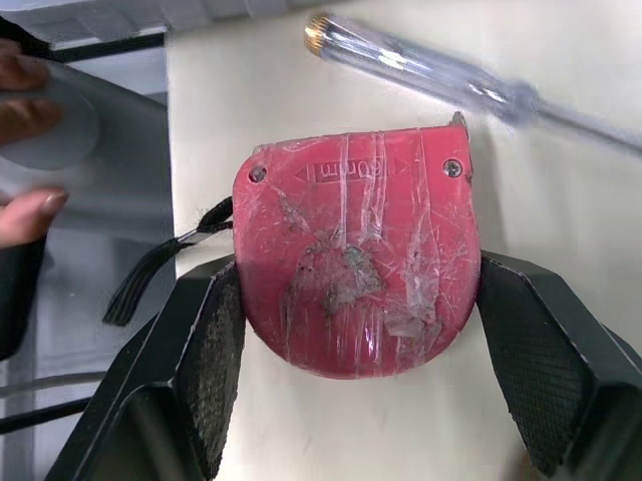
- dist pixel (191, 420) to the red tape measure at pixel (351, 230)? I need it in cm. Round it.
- 5 centimetres
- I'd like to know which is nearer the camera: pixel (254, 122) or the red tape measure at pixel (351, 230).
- the red tape measure at pixel (351, 230)
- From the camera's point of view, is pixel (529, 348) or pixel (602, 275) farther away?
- pixel (602, 275)
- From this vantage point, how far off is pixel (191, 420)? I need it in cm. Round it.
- 6 centimetres
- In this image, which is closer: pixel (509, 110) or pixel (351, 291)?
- pixel (351, 291)
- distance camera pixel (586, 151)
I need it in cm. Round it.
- 11 centimetres
